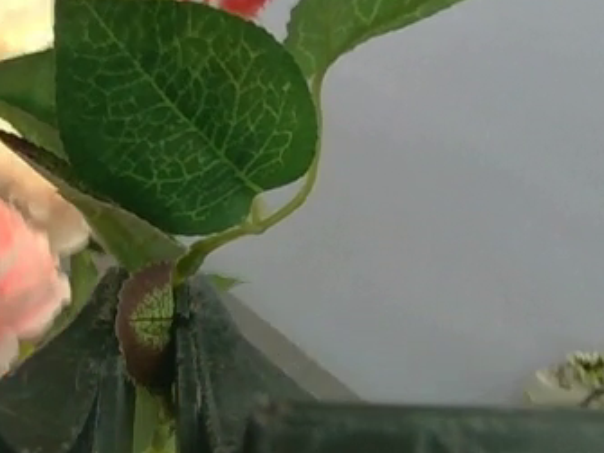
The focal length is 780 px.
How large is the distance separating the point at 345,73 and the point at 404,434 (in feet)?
2.082

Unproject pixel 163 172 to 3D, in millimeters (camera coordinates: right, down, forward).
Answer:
(-19, -7, 102)

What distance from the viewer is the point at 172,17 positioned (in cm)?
9.2

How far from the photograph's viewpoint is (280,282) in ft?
2.548

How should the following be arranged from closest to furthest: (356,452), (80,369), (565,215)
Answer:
1. (356,452)
2. (80,369)
3. (565,215)

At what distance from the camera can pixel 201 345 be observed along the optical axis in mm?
105

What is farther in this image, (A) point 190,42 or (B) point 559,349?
(B) point 559,349

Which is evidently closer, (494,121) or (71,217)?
(71,217)

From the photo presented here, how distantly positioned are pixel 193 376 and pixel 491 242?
1.848 feet

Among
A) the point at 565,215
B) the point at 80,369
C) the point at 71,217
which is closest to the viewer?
the point at 80,369

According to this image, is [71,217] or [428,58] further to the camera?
[428,58]

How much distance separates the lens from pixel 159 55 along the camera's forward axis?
0.308 feet

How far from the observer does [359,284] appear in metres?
0.721

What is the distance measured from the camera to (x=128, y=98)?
96mm

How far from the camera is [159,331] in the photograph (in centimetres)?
11.1

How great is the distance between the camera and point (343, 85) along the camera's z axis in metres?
0.660

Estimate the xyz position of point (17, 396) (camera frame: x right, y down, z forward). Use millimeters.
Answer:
(-32, 19, 83)

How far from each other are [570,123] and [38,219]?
432 millimetres

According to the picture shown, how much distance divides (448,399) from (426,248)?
0.138 meters

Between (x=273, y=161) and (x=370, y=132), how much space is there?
56.2 centimetres

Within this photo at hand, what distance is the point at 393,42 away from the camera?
0.621 m

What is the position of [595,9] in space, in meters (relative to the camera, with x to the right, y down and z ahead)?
(0.184, -0.139, 0.534)

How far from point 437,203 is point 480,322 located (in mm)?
103
